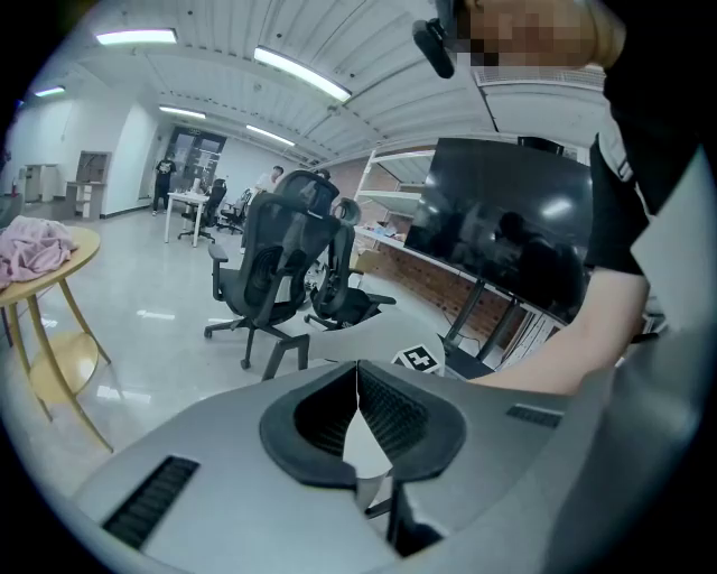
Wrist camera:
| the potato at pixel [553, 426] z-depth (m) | not in view |
| black office chair (x, y) | [276, 252] |
